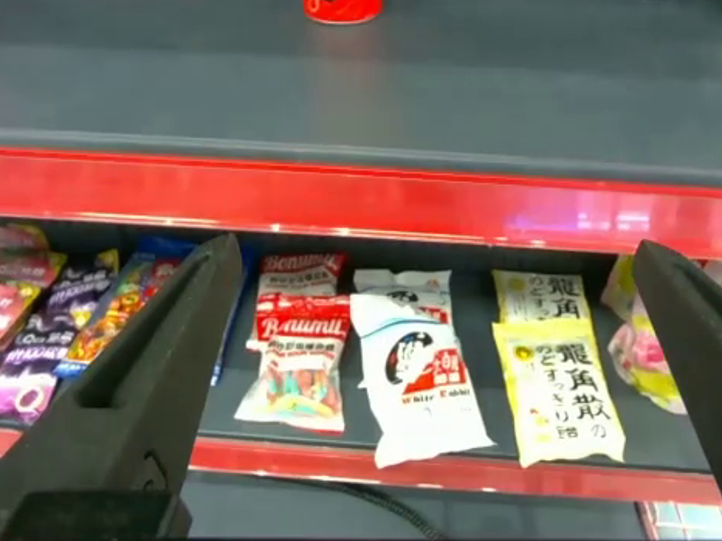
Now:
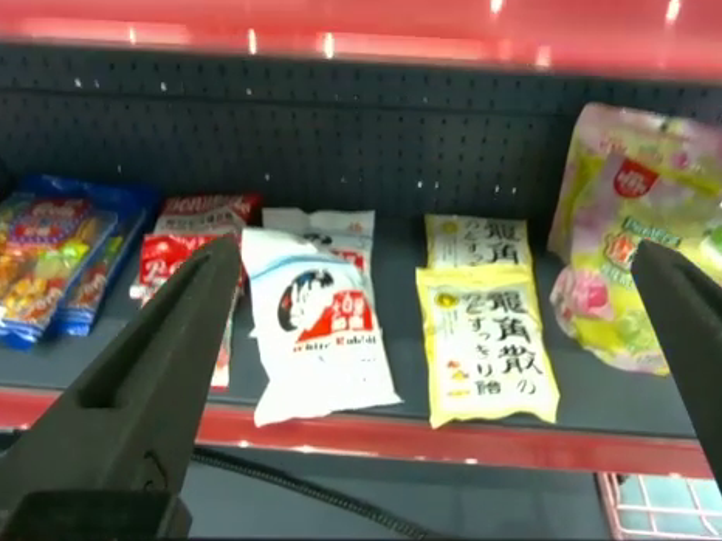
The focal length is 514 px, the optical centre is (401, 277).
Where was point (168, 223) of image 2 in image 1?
[271, 281]
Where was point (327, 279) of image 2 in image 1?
[428, 340]
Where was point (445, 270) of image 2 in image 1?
[517, 324]
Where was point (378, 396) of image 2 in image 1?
[477, 440]
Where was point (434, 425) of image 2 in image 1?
[524, 465]
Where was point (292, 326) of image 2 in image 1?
[397, 379]
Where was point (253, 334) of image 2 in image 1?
[362, 384]
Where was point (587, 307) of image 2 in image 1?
[647, 361]
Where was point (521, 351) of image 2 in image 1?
[591, 399]
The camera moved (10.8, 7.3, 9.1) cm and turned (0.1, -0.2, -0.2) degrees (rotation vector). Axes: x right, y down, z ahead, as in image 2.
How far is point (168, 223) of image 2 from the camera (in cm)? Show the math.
Match in image 1: (271, 281)
Lens distortion: small
Corrected for the turn = (271, 281) rotated by (-0.1, 0.2, 0.2) degrees = (273, 281)
Disparity in x = 273 − 168 = 105 px
Pixels from centre = 273 − 401 = -128 px
Depth = (focal length × move right − pixels from centre × move ahead) ÷ disparity = (514 × 10.8 − (-128) × 9.1) ÷ 105 = (5551.2 − (-1164.8)) ÷ 105 = 6716 ÷ 105 = 64.0 cm
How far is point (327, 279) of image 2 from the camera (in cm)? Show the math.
Match in image 1: (428, 340)
Lens distortion: small
Corrected for the turn = (428, 340) rotated by (-0.1, 0.2, 0.2) degrees = (430, 341)
Disparity in x = 430 − 327 = 103 px
Pixels from centre = 430 − 401 = 29 px
Depth = (focal length × move right − pixels from centre × move ahead) ÷ disparity = (514 × 10.8 − 29 × 9.1) ÷ 103 = (5551.2 − 263.9) ÷ 103 = 5287.3 ÷ 103 = 51.3 cm
